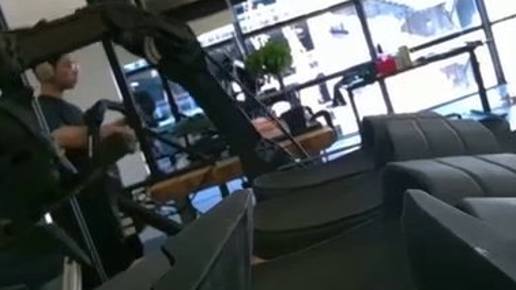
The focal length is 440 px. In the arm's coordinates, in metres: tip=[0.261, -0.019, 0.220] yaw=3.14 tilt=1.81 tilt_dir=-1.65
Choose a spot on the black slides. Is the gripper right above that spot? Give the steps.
Black slides: pixel (503, 184)
Going straight down, the gripper lands: below the picture
Offset right in the picture ≈ 0.071 m
Offset up in the picture ≈ 0.078 m
Picture right, in the arm's axes = (cos(yaw), sin(yaw)) = (cos(3.14), sin(3.14)) = (-1.000, 0.002)
Picture up, in the arm's axes = (-sin(yaw), cos(yaw)) = (-0.002, -1.000)
Move = offset right · picture right + offset up · picture up = 0.071 · (-1.000, 0.002) + 0.078 · (-0.002, -1.000) = (-0.071, -0.078) m
Target = tip + move = (0.261, -0.019) + (-0.071, -0.078) = (0.190, -0.097) m
Length of the move = √((-0.071)² + (-0.078)²) = 0.105 m
Lined up (within 0.02 m)? 0.105 ≥ 0.02, so no
